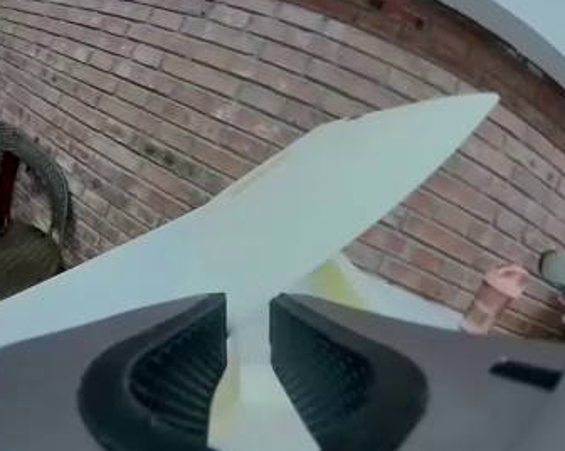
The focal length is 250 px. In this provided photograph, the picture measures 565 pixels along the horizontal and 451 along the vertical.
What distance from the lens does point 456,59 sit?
1.571 ft

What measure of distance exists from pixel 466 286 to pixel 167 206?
84.3 centimetres

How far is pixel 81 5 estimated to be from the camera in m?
0.478

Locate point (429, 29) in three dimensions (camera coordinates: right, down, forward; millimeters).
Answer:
(383, -451, 462)

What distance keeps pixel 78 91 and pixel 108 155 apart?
0.256 meters

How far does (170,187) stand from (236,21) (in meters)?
0.477

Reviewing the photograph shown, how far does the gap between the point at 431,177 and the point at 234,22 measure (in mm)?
624

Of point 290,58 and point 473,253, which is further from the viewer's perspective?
point 473,253

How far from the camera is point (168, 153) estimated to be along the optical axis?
0.601 metres

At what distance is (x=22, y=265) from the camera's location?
0.475 m

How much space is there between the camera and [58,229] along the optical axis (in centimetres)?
60.9

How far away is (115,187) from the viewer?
0.644 metres

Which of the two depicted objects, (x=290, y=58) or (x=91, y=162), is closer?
(x=290, y=58)

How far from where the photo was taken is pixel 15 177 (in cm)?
63.5

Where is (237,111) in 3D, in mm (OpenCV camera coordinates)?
(-105, -272, 558)

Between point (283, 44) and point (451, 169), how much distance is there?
509mm

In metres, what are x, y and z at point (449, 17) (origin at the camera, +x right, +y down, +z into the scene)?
(0.446, -0.484, 0.445)

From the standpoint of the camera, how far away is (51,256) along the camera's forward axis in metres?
0.548

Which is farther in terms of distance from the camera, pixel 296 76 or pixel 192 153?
pixel 192 153

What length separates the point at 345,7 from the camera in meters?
0.464

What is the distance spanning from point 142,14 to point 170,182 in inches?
20.33
